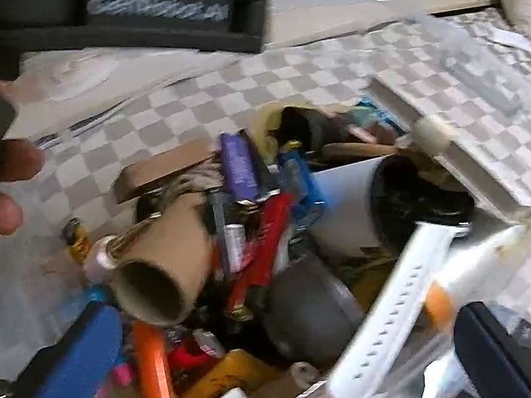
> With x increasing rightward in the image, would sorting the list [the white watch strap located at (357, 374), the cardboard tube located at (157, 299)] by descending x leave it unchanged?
yes
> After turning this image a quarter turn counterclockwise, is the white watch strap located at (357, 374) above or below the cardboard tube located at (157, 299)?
above
